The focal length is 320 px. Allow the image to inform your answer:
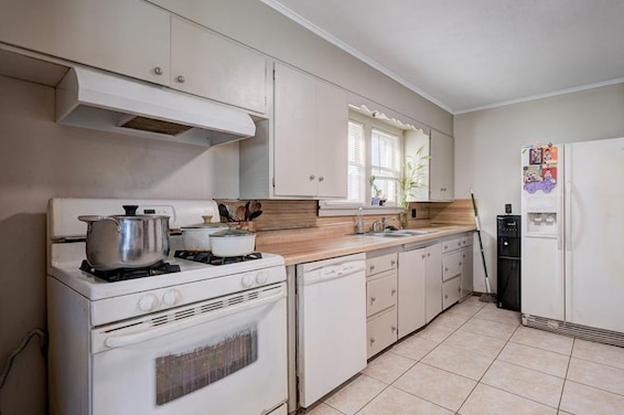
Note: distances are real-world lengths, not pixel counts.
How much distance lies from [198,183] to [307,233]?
1.03m

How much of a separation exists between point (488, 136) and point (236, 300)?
4.11 meters

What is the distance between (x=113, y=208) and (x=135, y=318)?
706 millimetres

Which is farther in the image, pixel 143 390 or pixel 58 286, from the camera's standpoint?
pixel 58 286

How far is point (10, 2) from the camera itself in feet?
3.95

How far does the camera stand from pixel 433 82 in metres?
3.44

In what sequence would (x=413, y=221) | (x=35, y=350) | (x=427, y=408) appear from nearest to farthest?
(x=35, y=350) < (x=427, y=408) < (x=413, y=221)

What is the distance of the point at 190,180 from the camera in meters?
2.00

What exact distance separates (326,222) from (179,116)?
172 centimetres

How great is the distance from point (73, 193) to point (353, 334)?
1768mm

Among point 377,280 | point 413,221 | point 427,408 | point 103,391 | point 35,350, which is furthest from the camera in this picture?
point 413,221

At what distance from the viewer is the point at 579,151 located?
284 cm

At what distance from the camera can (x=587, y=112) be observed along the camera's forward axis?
347 centimetres

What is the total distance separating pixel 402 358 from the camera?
253cm

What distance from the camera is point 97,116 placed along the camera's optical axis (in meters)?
1.61

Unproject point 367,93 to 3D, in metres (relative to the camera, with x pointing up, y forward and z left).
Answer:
(1.04, 2.91, -0.51)

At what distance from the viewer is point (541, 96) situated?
148 inches

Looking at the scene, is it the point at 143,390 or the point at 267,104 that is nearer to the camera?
the point at 143,390

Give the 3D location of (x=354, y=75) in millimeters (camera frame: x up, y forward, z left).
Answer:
(1138, 2757, -370)

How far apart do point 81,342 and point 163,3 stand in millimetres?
1517

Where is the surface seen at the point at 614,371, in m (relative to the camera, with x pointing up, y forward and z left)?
(-1.19, 2.28, -2.21)

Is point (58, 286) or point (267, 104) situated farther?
point (267, 104)

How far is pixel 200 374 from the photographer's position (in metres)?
1.28
